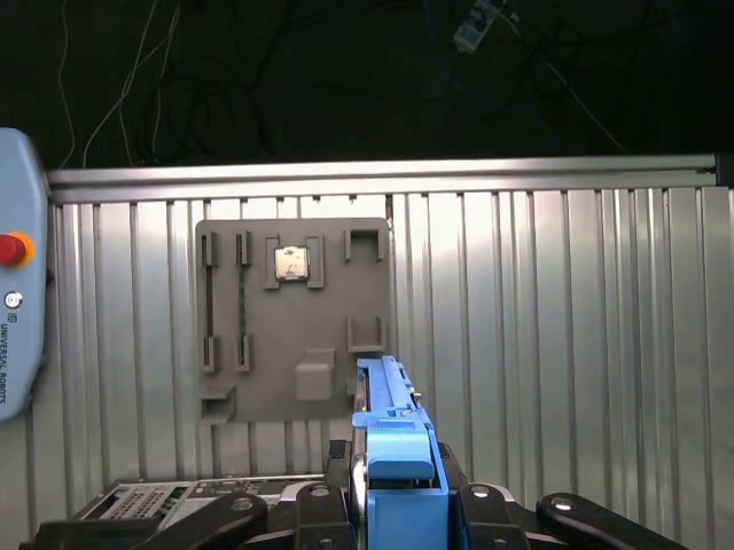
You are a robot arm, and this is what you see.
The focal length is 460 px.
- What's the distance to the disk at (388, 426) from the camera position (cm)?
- 13cm
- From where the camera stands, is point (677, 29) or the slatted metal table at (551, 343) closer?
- the slatted metal table at (551, 343)
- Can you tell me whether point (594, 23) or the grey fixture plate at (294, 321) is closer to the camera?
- the grey fixture plate at (294, 321)
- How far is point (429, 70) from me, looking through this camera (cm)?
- 132cm
